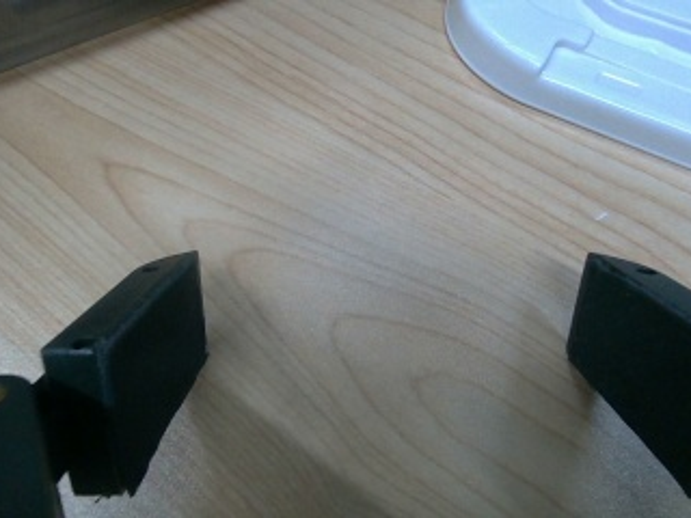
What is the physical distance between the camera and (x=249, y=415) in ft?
0.311

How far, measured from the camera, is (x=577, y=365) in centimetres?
9.8

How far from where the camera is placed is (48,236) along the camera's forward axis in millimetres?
114

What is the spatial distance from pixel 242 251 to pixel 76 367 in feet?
0.183

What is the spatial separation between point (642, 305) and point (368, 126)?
0.083 metres

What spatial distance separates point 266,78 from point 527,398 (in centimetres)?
11.1

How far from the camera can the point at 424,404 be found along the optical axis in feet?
0.315

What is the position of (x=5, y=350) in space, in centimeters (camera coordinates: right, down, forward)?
(-7.4, 2.0, 10.1)

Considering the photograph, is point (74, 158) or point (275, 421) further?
point (74, 158)

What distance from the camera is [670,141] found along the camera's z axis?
4.84 inches

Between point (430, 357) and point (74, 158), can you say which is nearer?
point (430, 357)

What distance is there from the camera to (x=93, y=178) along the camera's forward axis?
12.3 cm

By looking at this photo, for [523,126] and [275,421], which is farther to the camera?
[523,126]

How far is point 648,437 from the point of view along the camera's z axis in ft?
0.230

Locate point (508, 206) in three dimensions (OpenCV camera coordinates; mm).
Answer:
(41, -13, 119)

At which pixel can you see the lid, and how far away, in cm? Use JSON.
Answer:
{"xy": [640, 74], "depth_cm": 12.8}

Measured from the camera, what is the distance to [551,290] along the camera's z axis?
10.8 cm
